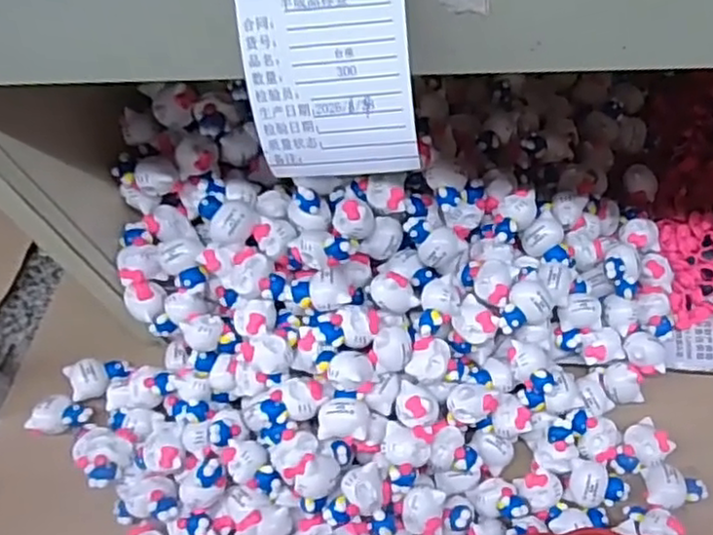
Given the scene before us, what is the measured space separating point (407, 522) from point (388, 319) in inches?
4.39

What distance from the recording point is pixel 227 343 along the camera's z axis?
0.41 m

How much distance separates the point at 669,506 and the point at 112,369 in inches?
14.19

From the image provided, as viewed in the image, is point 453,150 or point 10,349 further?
point 10,349

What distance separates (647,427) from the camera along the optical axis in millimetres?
355

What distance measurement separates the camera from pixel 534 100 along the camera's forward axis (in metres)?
0.46

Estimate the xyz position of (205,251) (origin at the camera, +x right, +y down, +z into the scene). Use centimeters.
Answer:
(-8.0, -0.7, 41.1)

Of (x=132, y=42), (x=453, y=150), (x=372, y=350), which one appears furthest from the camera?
(x=453, y=150)

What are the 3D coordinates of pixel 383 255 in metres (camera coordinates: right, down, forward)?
(0.018, -0.006, 0.402)

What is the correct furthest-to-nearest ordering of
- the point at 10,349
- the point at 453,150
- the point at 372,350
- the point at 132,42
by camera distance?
1. the point at 10,349
2. the point at 453,150
3. the point at 372,350
4. the point at 132,42

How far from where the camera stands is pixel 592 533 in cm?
30.8

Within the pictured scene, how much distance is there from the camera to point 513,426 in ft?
1.20

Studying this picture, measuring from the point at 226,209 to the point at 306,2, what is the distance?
19.5 cm

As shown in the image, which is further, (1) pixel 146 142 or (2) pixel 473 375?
(1) pixel 146 142

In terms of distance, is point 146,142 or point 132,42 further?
point 146,142

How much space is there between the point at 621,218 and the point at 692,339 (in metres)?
0.10

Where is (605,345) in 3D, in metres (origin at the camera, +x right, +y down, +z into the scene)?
(0.146, 0.046, 0.377)

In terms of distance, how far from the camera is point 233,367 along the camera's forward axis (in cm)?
41.1

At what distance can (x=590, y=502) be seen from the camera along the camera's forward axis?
0.34 metres

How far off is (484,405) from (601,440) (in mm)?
72

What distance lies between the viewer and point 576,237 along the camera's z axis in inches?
15.77

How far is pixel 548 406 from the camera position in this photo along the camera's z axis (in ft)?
1.20

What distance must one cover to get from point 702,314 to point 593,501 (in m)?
0.14
